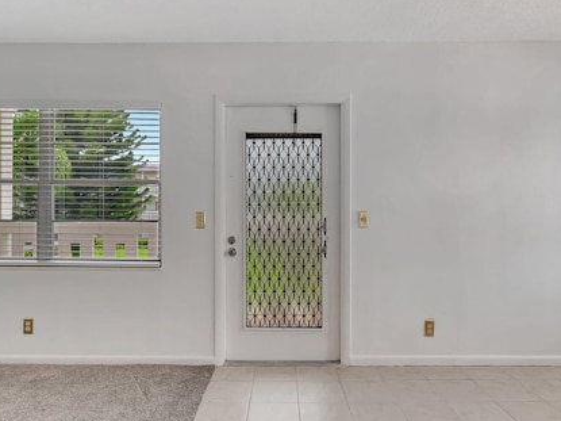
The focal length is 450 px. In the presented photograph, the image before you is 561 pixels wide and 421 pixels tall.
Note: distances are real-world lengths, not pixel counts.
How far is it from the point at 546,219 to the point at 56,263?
371 cm

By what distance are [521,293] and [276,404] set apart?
2.02 m

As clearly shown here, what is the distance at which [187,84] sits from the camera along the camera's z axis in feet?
11.3

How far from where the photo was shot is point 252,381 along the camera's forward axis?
3.10 metres

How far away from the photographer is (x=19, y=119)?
349cm

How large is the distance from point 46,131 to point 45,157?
7.8 inches

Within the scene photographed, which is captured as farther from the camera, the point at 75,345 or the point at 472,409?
the point at 75,345

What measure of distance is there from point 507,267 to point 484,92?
4.33ft

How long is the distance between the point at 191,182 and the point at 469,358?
8.13ft

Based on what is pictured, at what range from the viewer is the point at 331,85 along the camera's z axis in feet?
11.2

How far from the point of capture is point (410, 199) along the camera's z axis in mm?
3390

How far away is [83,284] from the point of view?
3.43 metres

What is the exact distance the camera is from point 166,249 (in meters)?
3.43

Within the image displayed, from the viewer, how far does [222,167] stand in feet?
11.2

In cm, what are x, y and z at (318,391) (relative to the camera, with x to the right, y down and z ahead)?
(25, 117, 290)

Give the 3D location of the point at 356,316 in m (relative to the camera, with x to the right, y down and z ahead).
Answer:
(0.57, 0.80, 3.39)

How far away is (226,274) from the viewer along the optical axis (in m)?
3.45

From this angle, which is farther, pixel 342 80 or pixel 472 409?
pixel 342 80

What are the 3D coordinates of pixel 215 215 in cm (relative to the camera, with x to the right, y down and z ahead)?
(-49, 4, 341)

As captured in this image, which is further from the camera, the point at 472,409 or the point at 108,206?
the point at 108,206

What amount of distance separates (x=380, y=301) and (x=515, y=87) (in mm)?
1890
